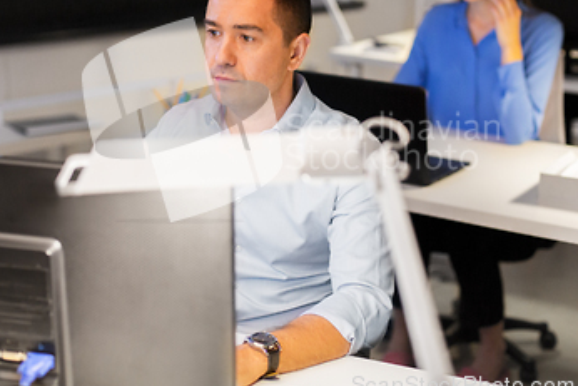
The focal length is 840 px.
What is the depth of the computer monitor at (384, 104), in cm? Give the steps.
Endpoints: (305, 71), (424, 186)
Physical size: about 37.8 cm
Apparent size = sqrt((424 - 305)^2 + (186 - 71)^2) = 165 px
Distance from the camera = focal length * physical size / apparent size = 840 * 37.8 / 165 = 192.4 cm
